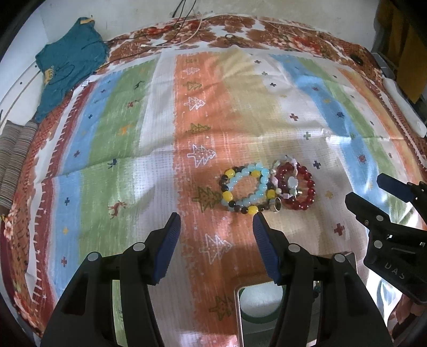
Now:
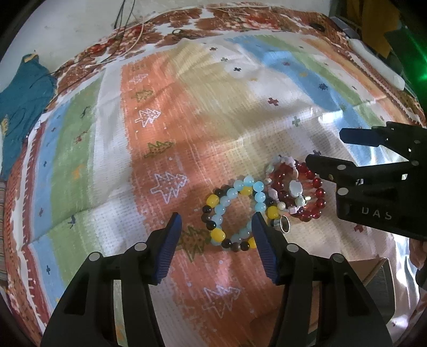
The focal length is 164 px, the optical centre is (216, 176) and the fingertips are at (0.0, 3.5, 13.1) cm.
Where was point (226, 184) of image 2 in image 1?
[243, 165]
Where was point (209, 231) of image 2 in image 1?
[222, 193]
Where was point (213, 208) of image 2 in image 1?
[229, 178]
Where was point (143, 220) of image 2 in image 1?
[175, 175]
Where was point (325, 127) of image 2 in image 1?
[330, 146]
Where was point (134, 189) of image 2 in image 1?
[174, 151]
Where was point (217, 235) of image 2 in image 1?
[227, 196]
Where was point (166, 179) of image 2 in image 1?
[200, 150]
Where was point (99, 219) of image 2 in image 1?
[139, 165]
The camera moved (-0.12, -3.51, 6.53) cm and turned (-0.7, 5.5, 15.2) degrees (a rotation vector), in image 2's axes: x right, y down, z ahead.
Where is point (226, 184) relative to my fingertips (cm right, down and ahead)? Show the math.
In image 1: (243, 165)
Lens distortion: small
Corrected for the turn = (243, 165) rotated by (0.7, -5.5, -15.2) degrees = (223, 159)
Parallax in y = 159 - 184 = -25 px
Pixels from centre = 159 - 176 = -17 px
Depth = (focal length * move down - pixels from centre * move ahead) / parallax = (164 * (-3.51) - (-17) * 6.53) / (-25) = (-575.64 - (-111.01)) / (-25) = -464.63 / (-25) = 18.6 cm
Right of the camera = (x - centre x) * depth / focal length = (226 - 216) * 18.6 / 164 = 1.1 cm
Down from the camera = (y - centre y) * depth / focal length = (184 - 176) * 18.6 / 164 = 0.9 cm
From the fingertips = (right, down, depth) - fingertips = (1.1, 0.9, 18.6) - (0.0, 3.5, 13.1) = (1.1, -2.6, 5.5) cm
Is that point where the fingertips would close? no
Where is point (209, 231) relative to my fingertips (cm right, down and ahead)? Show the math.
In image 1: (222, 193)
Lens distortion: small
Corrected for the turn = (222, 193) rotated by (0.7, -5.5, -15.2) degrees = (210, 191)
Parallax in y = 191 - 231 = -40 px
Pixels from centre = 191 - 176 = 15 px
Depth = (focal length * move down - pixels from centre * move ahead) / parallax = (164 * (-3.51) - 15 * 6.53) / (-40) = (-575.64 - 97.95) / (-40) = -673.59 / (-40) = 16.8 cm
Right of the camera: about -0.7 cm
Down from the camera: about 5.9 cm
From the fingertips = (right, down, depth) - fingertips = (-0.7, 5.9, 16.8) - (0.0, 3.5, 13.1) = (-0.7, 2.4, 3.7) cm
Is that point where the fingertips would close? no
